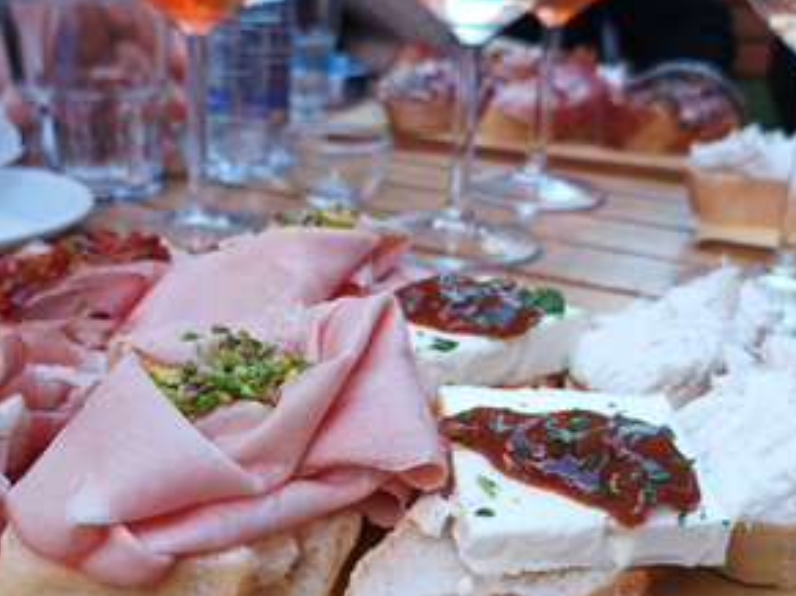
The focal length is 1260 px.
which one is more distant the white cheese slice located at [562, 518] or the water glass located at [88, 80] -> My answer is the water glass.
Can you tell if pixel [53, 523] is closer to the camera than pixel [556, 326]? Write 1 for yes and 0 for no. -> 1
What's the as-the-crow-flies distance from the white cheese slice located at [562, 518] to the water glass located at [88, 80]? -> About 0.373 metres.
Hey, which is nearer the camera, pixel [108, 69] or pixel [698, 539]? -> Pixel [698, 539].
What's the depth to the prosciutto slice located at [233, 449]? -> Somewhere near 0.296 metres.
